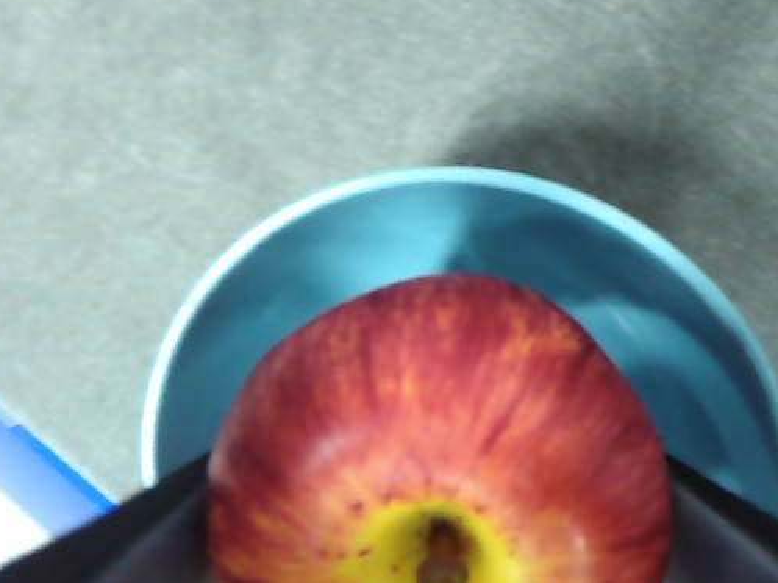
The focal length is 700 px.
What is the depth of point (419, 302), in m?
0.10
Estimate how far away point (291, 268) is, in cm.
14.9
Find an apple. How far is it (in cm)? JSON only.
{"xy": [439, 468], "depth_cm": 8.7}
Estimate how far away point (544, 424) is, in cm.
8.9
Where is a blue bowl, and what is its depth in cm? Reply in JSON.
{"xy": [380, 228], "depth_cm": 15.0}
